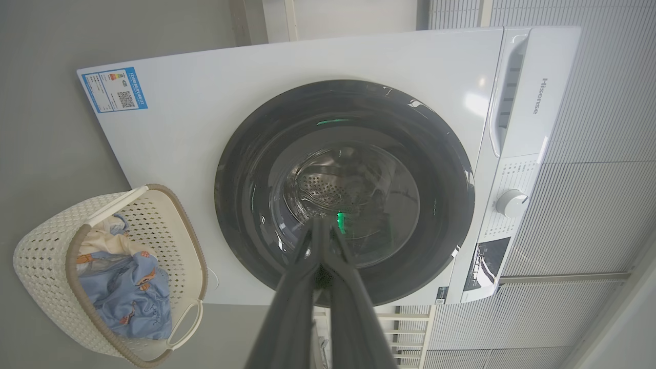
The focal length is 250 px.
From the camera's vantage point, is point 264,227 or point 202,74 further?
point 264,227

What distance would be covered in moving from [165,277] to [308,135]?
0.432m

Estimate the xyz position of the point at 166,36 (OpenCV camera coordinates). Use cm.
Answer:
(-45.0, -44.6, 67.7)

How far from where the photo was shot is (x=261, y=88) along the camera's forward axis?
414 millimetres

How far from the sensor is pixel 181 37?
742 mm

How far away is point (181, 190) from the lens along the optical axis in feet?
1.691

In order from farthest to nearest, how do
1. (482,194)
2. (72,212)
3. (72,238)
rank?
1. (482,194)
2. (72,212)
3. (72,238)

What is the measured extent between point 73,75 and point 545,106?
83.3cm

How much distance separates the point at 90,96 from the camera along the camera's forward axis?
1.421 ft

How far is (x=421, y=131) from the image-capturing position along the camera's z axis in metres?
0.409

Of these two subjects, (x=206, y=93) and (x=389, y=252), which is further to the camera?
(x=389, y=252)

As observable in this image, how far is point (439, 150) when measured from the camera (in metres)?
0.421

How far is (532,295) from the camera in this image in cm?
190.1

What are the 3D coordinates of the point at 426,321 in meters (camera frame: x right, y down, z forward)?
(0.753, 0.961, 1.932)

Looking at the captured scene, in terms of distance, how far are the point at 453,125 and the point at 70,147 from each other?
26.53 inches

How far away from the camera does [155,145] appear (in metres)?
0.472

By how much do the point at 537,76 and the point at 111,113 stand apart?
735 mm

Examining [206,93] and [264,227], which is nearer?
[206,93]

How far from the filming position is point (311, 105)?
39.8cm

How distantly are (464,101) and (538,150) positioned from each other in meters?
0.180

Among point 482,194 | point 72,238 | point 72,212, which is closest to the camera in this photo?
point 72,238

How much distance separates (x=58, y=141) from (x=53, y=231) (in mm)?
178

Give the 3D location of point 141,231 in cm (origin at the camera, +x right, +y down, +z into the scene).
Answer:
(-40.0, 7.5, 52.8)
